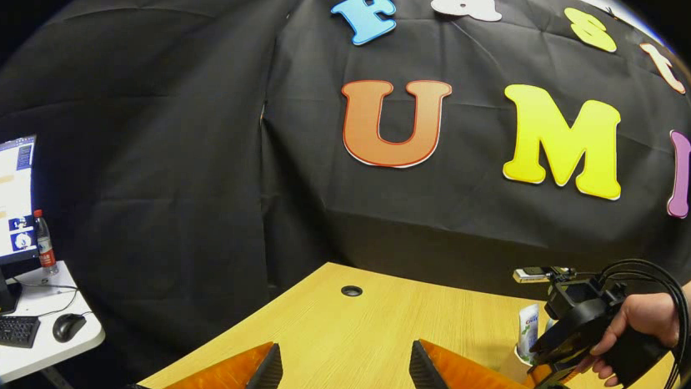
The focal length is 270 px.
| pixel (516, 135) z-depth | 55 cm. |
| pixel (473, 53) camera distance | 58 cm. |
| lens-to-pixel (498, 120) distance | 57 cm. |
| depth of pixel (547, 132) | 51 cm. |
| pixel (348, 63) range from camera | 74 cm. |
| distance from camera to pixel (307, 361) | 35 cm. |
